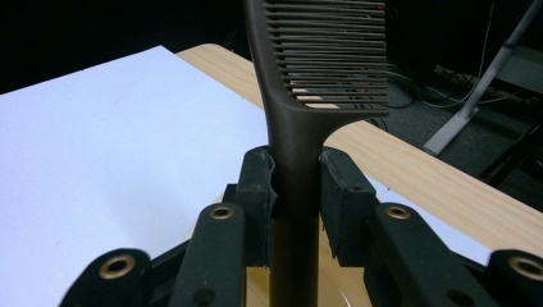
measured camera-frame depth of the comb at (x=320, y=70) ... 10 cm
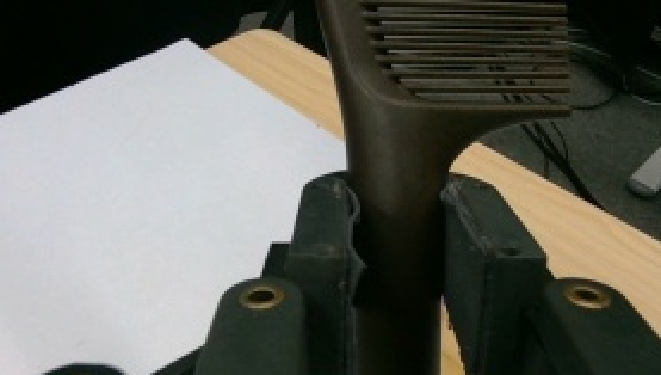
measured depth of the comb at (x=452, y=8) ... 9 cm
